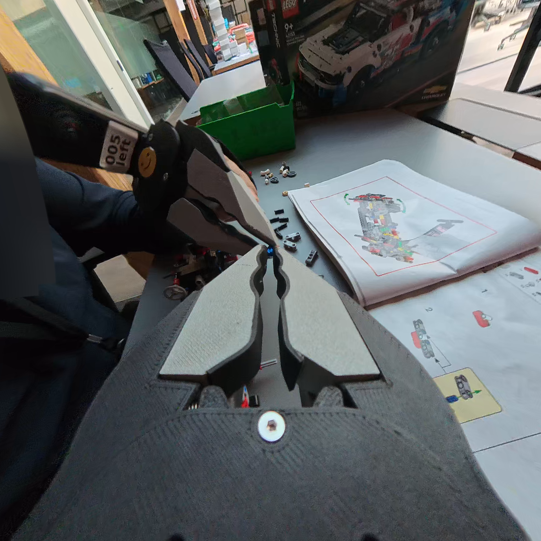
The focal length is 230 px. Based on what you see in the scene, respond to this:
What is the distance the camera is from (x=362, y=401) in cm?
5.8

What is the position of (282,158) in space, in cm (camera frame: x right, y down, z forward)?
(2.9, -26.4, 53.4)

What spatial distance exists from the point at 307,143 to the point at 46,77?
875mm

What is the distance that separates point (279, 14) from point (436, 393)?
2.592ft

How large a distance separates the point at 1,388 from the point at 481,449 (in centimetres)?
39.2

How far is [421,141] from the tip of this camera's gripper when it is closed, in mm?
459

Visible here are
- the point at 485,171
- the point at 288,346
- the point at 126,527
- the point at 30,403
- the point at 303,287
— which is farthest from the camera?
the point at 485,171

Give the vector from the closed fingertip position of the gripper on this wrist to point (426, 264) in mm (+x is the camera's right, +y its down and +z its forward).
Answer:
(162, 7, 83)

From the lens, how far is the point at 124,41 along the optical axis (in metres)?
4.549

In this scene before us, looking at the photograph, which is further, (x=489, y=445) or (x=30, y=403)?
(x=30, y=403)

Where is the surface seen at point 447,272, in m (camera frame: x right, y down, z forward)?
(0.175, 0.002, 0.224)

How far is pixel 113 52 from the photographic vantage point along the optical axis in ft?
12.691

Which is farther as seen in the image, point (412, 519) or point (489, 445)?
point (489, 445)

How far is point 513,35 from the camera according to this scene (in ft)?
9.115

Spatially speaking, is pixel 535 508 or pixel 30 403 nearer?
pixel 535 508

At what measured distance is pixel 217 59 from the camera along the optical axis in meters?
3.959

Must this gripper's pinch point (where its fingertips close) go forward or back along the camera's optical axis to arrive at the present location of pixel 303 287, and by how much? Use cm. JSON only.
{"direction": "back", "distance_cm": 5.4}

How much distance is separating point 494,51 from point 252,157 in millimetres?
4176

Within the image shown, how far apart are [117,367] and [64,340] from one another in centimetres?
27.3

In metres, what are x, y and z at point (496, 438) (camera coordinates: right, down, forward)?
(0.149, 0.110, 0.149)

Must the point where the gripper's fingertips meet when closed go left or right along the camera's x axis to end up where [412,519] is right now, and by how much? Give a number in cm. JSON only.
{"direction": "right", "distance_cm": 2.4}

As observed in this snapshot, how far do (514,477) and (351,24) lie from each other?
761 mm

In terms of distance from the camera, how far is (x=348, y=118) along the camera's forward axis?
1.967ft

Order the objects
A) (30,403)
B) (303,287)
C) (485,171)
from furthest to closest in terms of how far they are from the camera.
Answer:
(485,171) → (30,403) → (303,287)

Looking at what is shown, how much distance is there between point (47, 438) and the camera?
22.8 centimetres

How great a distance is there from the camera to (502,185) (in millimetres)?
302

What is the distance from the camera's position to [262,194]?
44.7cm
